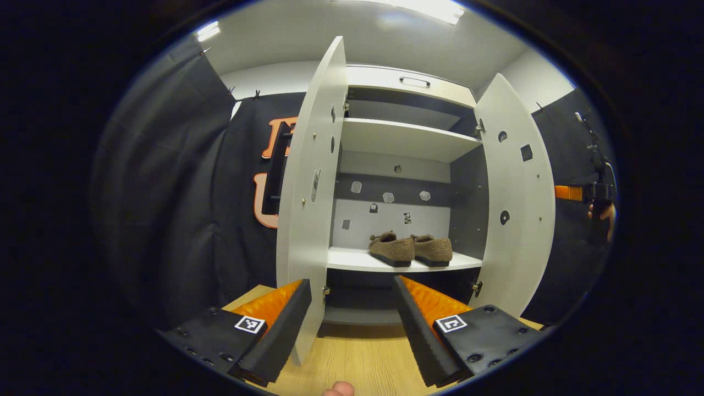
Input: Need to know the nearer one: the shoe cabinet at [404, 138] or pixel [265, 133].
Output: That would be the shoe cabinet at [404, 138].
Input: Tell me the distance between the camera and pixel [234, 258]. Report lengths in cm.
Output: Around 83.5 cm.
Input: Say the depth of pixel [476, 161]. Report lengths in cm.
Output: Looks like 53.0 cm.
Input: Judging from the image, how far is pixel [476, 161] from the shoe cabinet at [404, 138]? Report lengths in cm.
Output: My estimate is 30.1 cm.
